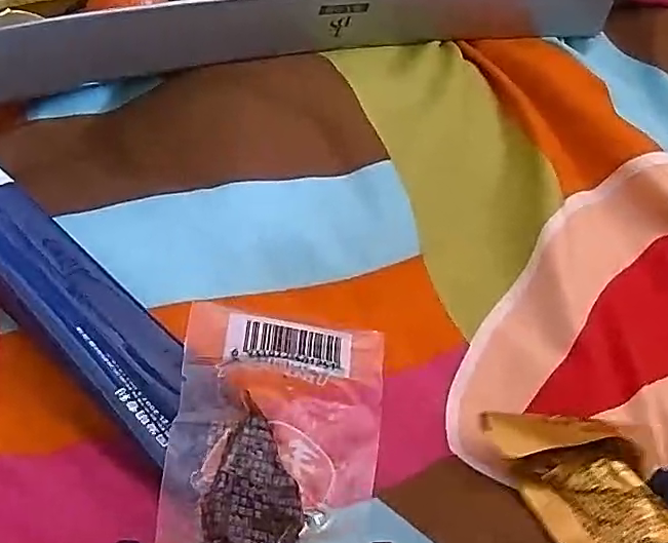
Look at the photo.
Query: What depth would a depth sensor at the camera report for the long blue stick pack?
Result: 0.210 meters
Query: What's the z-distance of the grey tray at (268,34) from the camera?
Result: 0.311 meters
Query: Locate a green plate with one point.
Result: Green plate not found
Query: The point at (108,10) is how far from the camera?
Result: 0.266 meters
